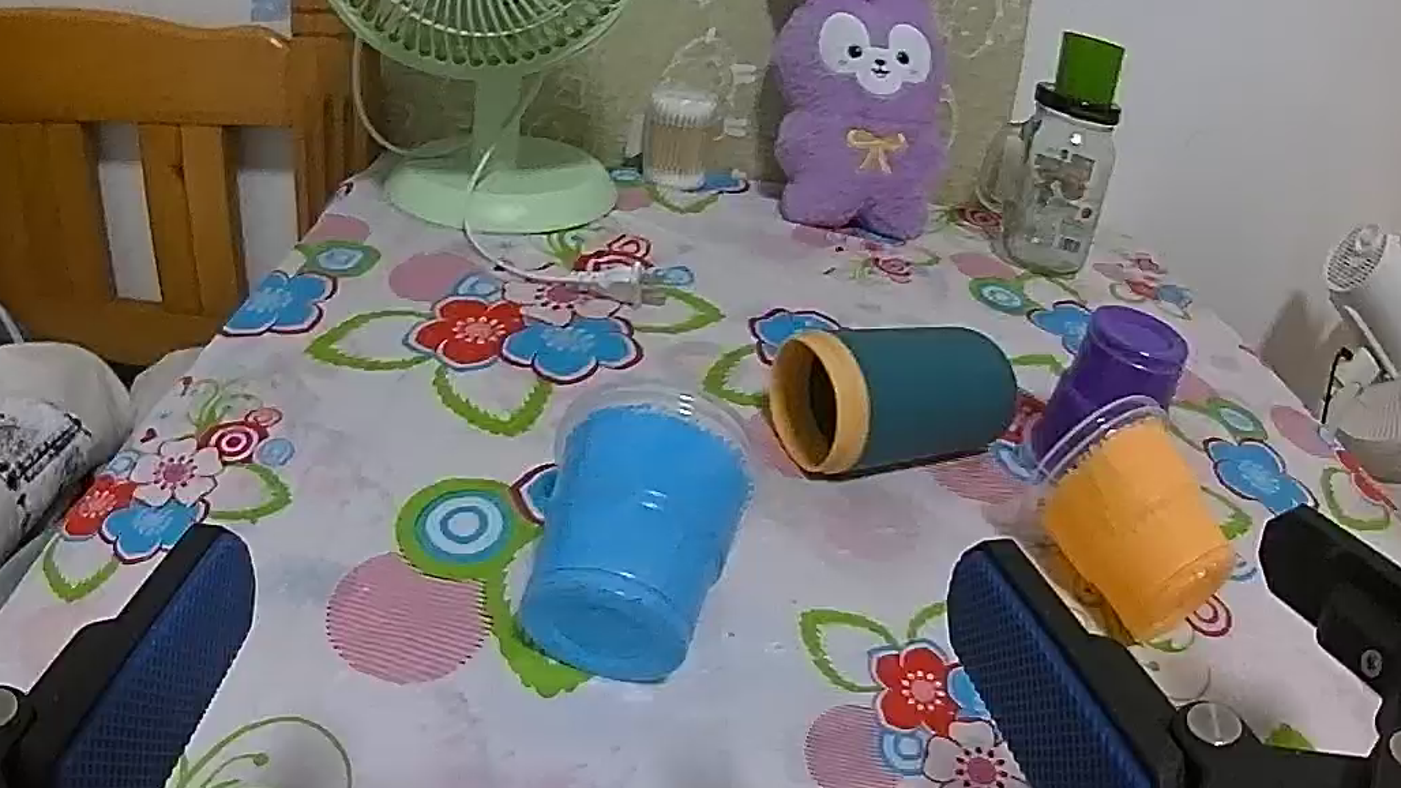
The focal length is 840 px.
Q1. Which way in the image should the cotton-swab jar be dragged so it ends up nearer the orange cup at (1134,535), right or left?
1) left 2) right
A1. 2

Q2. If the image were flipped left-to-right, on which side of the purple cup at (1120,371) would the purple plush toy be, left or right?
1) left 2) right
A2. 2

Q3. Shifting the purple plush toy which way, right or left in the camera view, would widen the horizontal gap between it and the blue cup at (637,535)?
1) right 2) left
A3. 1

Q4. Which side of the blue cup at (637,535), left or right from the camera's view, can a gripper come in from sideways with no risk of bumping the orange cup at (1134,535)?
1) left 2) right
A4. 1

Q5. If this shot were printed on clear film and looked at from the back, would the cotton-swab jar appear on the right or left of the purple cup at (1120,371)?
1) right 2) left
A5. 1

